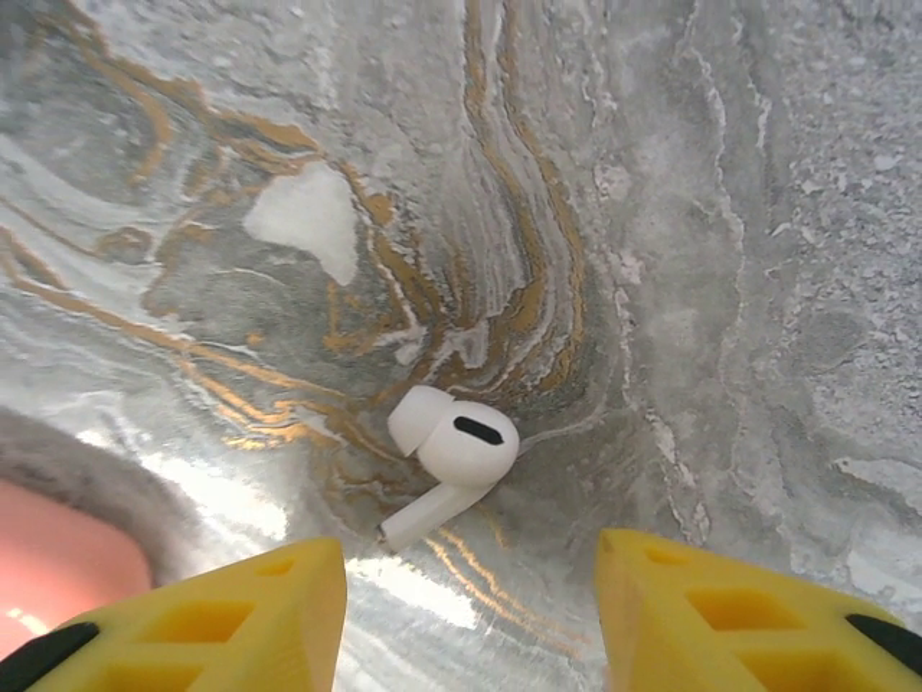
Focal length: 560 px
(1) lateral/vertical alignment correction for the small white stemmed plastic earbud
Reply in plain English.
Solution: 0.001 metres left and 0.013 metres up to line up with the small white stemmed plastic earbud.
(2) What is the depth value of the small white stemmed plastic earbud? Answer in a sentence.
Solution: That's 0.102 metres.
